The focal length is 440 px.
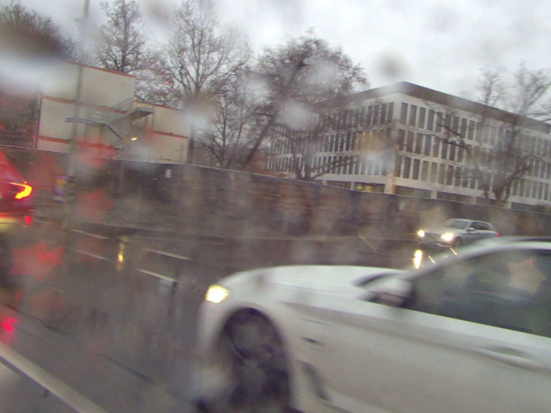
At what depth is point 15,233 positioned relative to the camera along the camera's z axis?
6842mm

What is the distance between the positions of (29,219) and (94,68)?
30.3m

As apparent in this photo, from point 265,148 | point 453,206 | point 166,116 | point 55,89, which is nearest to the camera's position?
point 265,148

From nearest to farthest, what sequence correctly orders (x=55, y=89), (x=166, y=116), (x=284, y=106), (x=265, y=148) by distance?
(x=284, y=106)
(x=265, y=148)
(x=55, y=89)
(x=166, y=116)

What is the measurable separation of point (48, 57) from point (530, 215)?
1442 inches

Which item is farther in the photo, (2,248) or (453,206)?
(453,206)

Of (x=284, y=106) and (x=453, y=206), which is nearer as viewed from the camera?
(x=284, y=106)

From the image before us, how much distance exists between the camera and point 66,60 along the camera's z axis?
1312 inches

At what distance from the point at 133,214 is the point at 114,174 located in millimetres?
11534

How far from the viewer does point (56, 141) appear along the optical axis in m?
33.5

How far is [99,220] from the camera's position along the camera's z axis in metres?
15.4

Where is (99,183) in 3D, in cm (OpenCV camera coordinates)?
(-1074, -138, 2818)

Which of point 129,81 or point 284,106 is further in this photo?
point 129,81

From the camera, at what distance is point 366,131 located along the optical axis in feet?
196

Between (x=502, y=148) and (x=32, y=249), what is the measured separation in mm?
34175

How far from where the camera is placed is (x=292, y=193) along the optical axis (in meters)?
21.9

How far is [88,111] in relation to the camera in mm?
34238

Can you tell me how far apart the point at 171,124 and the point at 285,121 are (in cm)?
2969

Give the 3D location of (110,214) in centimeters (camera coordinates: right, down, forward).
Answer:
(-608, 27, 1697)

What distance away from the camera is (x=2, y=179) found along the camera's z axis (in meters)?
6.81

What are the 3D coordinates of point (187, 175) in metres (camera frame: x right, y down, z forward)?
(-4.29, -1.49, 22.19)

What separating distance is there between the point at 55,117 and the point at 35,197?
29.5 meters

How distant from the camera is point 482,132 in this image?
3373cm
